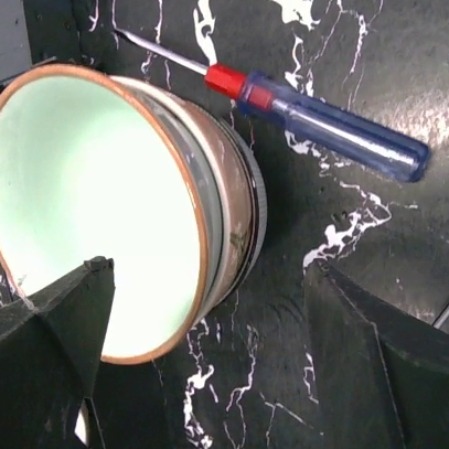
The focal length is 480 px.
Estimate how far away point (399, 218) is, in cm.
23.4
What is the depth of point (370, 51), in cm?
23.3
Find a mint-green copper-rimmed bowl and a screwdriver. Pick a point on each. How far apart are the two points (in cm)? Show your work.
Mint-green copper-rimmed bowl: pixel (81, 184), depth ≈ 21.2 cm
Screwdriver: pixel (324, 128), depth ≈ 22.6 cm
Difference in the image plane ≈ 11.4 cm
Depth difference = 22.6 - 21.2 = 1.4 cm
Straight-line distance = √(difference in the image plane² + depth difference²) = √(11.4² + 1.4²) = 11.5 cm
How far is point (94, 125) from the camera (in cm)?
19.9
